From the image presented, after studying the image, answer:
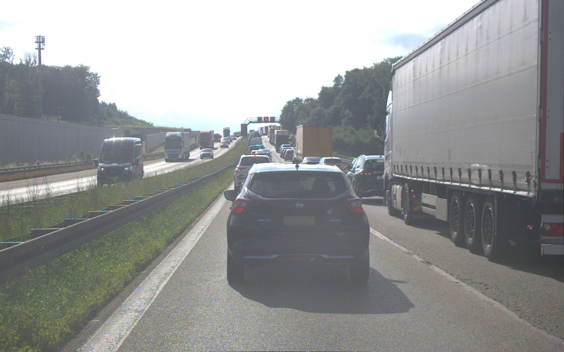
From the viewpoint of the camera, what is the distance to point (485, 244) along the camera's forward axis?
16.1 metres

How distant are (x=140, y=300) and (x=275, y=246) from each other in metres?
1.74

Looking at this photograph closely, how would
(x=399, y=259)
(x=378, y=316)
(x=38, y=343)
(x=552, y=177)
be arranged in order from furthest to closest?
(x=399, y=259), (x=552, y=177), (x=378, y=316), (x=38, y=343)

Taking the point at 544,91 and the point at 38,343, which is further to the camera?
the point at 544,91

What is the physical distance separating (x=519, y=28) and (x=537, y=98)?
1.64m

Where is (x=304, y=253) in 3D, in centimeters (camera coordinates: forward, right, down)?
(1166, 28, 94)

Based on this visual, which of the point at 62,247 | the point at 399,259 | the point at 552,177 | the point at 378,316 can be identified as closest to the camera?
the point at 378,316

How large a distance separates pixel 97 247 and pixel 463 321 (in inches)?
225

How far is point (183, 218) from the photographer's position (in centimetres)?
2098

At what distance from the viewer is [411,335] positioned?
8.82 metres

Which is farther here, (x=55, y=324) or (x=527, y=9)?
(x=527, y=9)

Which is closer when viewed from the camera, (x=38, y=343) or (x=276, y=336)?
(x=38, y=343)

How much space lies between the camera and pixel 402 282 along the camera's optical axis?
12.6 metres

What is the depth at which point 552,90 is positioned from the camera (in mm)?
11860

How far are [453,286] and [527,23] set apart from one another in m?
3.67

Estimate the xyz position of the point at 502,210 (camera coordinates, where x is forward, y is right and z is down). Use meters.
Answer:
(14.90, 3.29, 0.56)

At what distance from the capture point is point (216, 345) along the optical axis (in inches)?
326

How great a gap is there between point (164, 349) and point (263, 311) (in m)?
2.18

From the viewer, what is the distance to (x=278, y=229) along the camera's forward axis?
1173 cm

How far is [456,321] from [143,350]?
313cm

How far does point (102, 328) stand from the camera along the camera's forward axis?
915 centimetres

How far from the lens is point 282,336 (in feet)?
28.5

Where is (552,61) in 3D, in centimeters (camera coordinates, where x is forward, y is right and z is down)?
(1178, 318, -129)
